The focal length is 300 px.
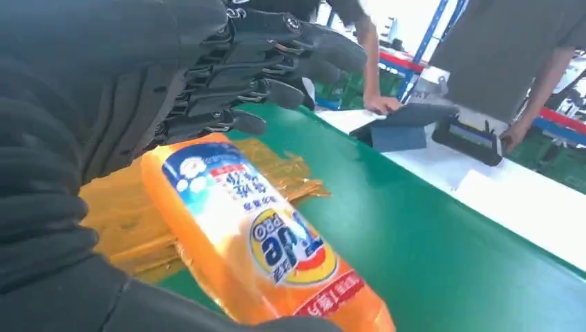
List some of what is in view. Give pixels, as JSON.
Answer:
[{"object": "laid bottle", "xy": [256, 249]}]

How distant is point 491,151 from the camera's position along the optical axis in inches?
33.38
